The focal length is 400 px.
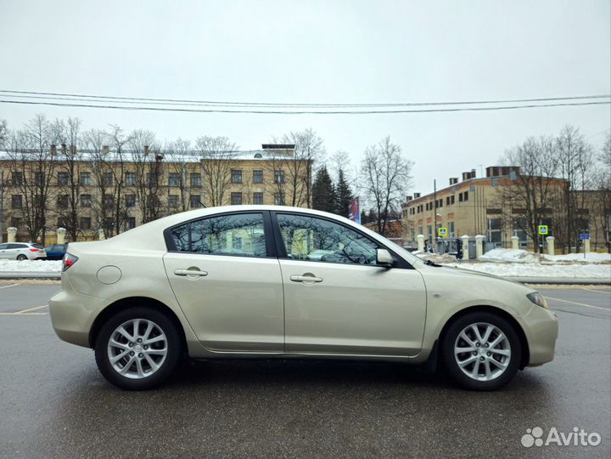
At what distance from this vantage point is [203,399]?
3.32 meters

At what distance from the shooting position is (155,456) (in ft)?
8.02

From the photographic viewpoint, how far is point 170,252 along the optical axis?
143 inches

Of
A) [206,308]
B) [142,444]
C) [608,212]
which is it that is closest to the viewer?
[142,444]

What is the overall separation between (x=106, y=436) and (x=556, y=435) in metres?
3.13

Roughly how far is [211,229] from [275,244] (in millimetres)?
630

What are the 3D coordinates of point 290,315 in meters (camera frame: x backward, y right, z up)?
(-3.46, -0.13, -0.75)

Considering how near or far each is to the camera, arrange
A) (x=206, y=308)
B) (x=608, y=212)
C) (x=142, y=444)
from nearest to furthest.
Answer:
(x=142, y=444) < (x=206, y=308) < (x=608, y=212)

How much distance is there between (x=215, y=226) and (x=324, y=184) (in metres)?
43.2

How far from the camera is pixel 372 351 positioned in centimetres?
349

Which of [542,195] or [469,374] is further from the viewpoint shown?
[542,195]

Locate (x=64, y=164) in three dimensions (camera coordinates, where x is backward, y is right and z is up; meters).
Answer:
(-45.00, -27.21, 7.34)

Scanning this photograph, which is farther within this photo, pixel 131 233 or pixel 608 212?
pixel 608 212

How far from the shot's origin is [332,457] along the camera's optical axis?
245cm

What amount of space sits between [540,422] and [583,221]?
2086 inches

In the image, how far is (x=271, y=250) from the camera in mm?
3660

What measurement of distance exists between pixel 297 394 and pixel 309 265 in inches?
44.1

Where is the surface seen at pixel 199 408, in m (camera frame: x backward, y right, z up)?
(-3.13, -0.83, -1.41)

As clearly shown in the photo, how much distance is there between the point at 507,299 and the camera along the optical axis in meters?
3.61

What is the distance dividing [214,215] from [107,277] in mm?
1088

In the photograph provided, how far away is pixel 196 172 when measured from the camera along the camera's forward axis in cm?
4947

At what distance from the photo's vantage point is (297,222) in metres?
3.86

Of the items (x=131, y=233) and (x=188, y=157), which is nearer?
(x=131, y=233)
